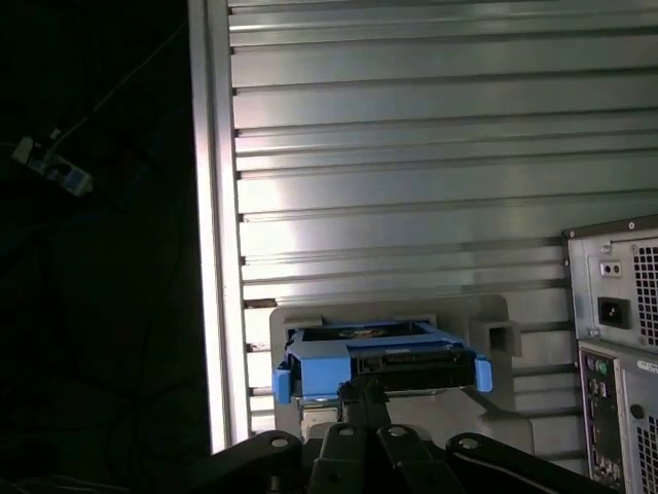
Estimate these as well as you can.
In camera coordinates, the surface at (538,397) has a depth of 374 mm.
The photo places the holder at (280,331) at a depth of 364 mm.
The direct distance between the surface at (443,116) and the holder at (280,331) works out to 252 mm.
When the surface at (69,66) and the surface at (266,65) are compared by camera distance, the farther is the surface at (69,66).
The straight-line distance between the surface at (266,65) and the surface at (463,37) is 190 mm.
